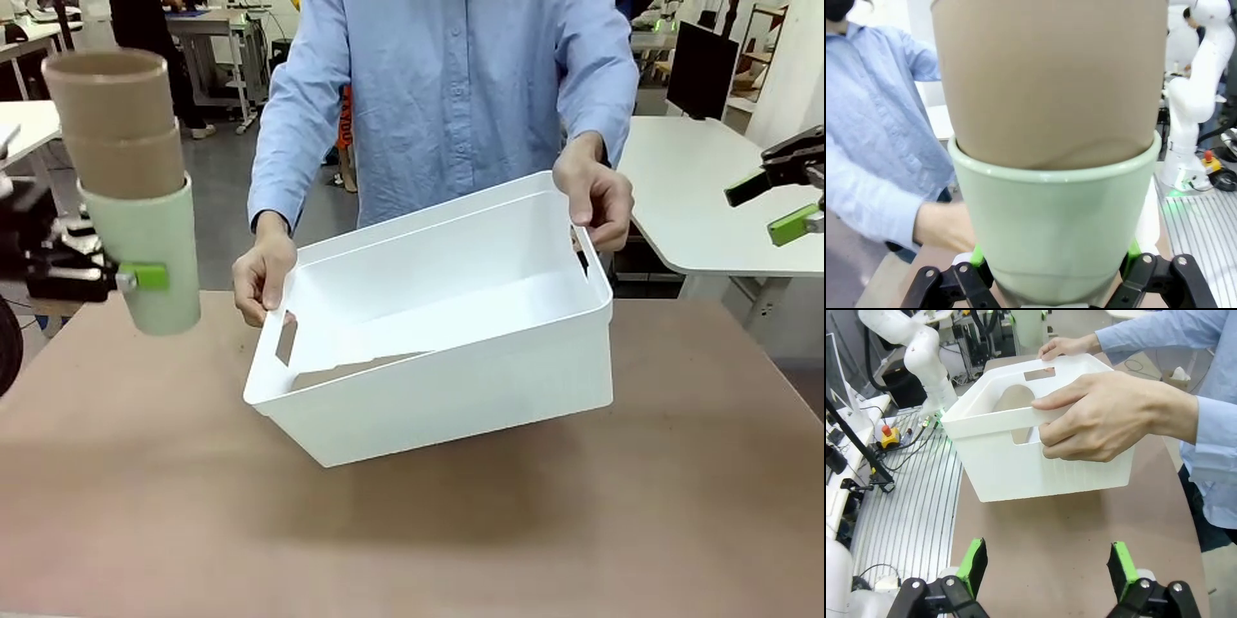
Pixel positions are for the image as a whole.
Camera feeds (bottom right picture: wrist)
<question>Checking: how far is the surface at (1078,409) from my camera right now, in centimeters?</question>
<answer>20.3 cm.</answer>
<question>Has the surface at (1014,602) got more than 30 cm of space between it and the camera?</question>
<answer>Yes.</answer>
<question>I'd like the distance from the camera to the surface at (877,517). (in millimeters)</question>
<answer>723 mm.</answer>
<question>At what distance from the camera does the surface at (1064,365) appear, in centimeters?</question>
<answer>52.1 cm.</answer>
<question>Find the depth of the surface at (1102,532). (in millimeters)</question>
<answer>491 mm.</answer>
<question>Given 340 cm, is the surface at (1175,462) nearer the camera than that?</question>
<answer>Yes.</answer>
